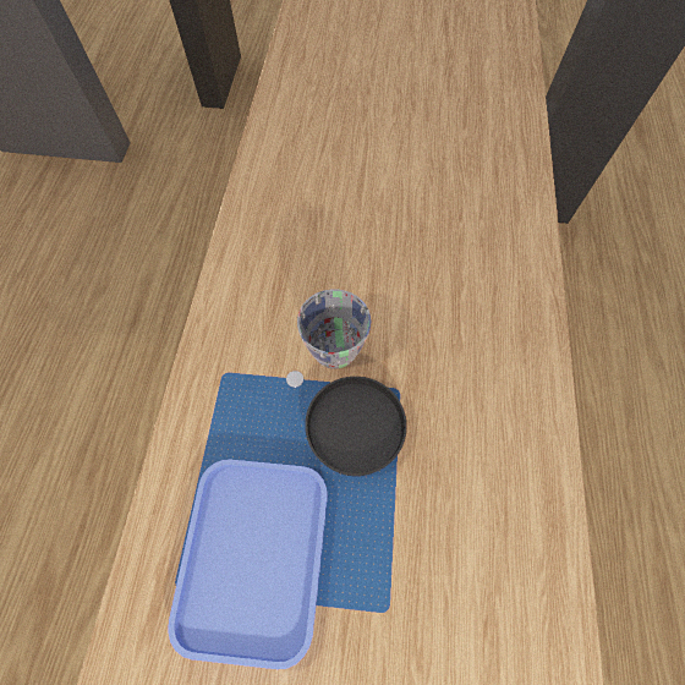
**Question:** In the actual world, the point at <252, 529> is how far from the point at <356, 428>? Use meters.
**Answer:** 0.183 m

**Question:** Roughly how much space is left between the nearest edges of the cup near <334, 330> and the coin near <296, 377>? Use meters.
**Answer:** 0.029 m

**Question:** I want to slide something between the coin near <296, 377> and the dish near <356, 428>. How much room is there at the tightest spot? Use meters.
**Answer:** 0.035 m

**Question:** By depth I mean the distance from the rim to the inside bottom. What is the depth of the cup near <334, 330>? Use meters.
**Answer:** 0.084 m

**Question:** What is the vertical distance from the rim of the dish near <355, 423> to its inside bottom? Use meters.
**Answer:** 0.017 m

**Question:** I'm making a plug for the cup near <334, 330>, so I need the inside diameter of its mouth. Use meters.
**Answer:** 0.093 m

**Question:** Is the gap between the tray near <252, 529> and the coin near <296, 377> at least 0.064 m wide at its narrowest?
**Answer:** yes

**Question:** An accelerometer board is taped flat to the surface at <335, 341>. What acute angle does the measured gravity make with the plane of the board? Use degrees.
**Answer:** 90°

